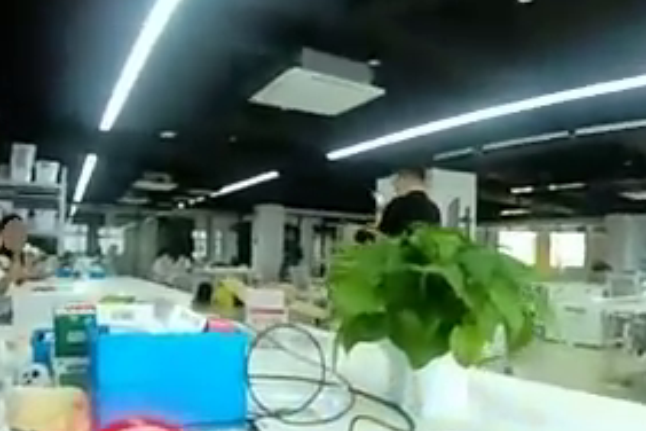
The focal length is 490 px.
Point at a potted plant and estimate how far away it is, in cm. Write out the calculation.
Pixel: (434, 296)
Edges: (381, 238), (477, 361)
Size in the image = √((477 − 381)² + (361 − 238)²) = 156 px
Real size ≈ 23.4 cm
Distance from the camera = focal length × real size / size in the image = 490 × 23.4 / 156 = 73.5 cm
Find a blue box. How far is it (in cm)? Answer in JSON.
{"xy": [170, 374], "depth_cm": 59.9}
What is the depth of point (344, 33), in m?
3.276
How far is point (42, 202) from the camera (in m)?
4.758
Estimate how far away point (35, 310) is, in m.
2.174
